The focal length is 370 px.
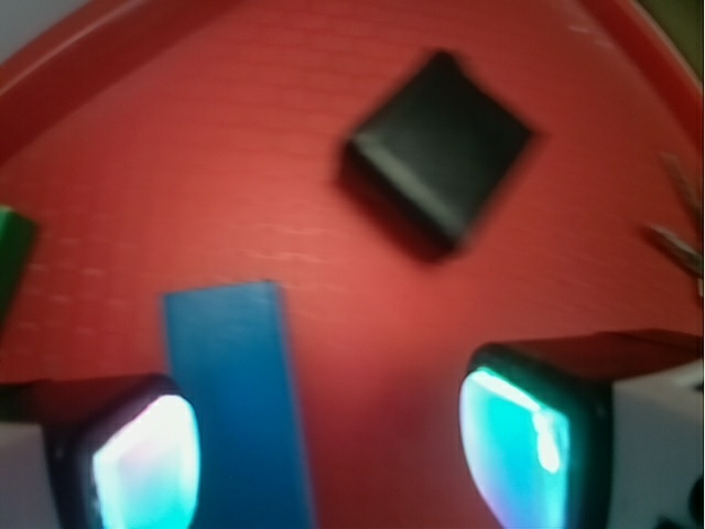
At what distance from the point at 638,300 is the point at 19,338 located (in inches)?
8.13

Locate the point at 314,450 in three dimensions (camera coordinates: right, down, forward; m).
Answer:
(-0.006, 0.052, 0.103)

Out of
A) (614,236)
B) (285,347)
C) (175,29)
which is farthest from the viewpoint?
(614,236)

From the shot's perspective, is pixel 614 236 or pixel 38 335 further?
pixel 614 236

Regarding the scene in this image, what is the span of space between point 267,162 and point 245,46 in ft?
0.137

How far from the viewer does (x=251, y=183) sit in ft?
0.365

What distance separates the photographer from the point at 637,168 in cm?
14.0

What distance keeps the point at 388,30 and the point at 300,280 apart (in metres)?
0.097

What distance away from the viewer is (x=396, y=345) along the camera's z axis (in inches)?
4.38

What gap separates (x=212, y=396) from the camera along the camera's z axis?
0.086 metres

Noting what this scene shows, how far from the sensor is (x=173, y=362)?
86mm

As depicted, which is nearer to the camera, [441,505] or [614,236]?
[441,505]

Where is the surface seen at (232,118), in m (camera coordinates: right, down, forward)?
(-0.032, -0.048, 0.113)

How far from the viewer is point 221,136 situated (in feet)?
0.367

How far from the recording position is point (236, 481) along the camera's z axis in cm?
8.3

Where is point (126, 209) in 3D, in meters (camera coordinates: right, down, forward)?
(-0.061, -0.017, 0.104)

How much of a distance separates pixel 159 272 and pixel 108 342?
0.92 inches

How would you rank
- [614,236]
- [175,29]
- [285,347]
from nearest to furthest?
[285,347] < [175,29] < [614,236]

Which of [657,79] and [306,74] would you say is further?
[657,79]

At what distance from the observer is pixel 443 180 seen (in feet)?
0.319

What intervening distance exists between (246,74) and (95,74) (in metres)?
0.046

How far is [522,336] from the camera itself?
0.119 meters

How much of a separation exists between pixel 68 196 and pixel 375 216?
92 millimetres
